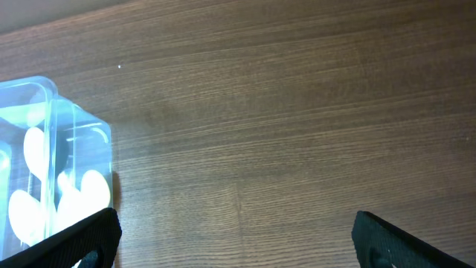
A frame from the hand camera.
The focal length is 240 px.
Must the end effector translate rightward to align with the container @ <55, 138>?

no

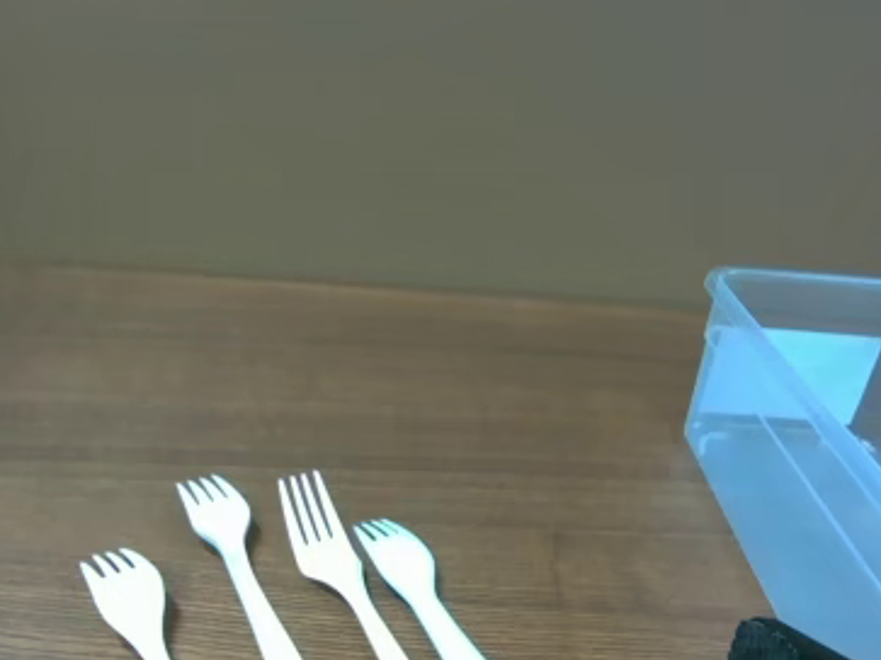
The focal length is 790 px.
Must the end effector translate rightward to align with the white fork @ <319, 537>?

no

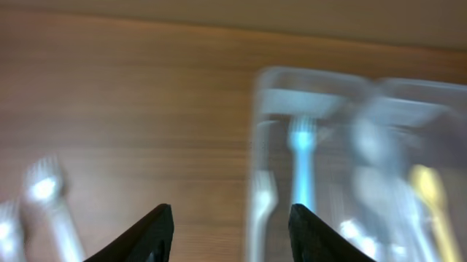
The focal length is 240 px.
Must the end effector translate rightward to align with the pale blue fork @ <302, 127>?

yes

